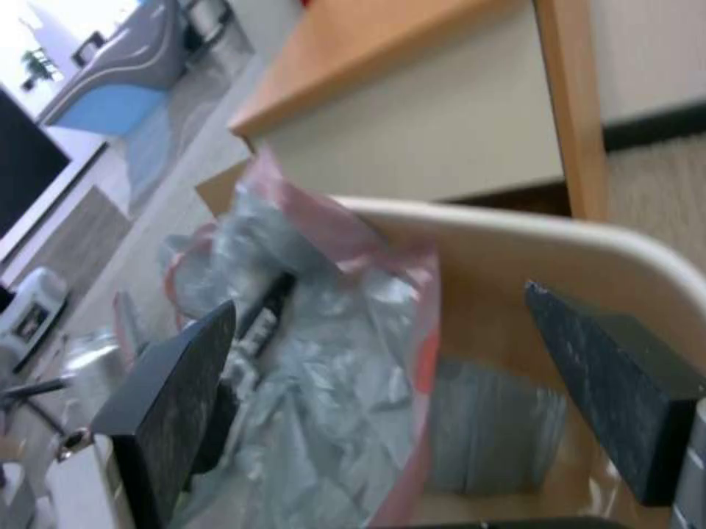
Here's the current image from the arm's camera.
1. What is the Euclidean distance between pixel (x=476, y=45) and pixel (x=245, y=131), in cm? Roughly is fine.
Around 31 cm.
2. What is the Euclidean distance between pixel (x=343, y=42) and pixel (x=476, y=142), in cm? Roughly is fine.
Around 18 cm.
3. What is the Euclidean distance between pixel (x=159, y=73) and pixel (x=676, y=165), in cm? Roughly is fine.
Around 591 cm.
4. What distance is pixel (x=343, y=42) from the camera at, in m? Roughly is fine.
Estimated at 0.42 m.
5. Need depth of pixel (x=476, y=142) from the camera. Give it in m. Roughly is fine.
It's roughly 0.39 m from the lens.
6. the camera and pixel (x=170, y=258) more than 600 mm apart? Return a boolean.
true
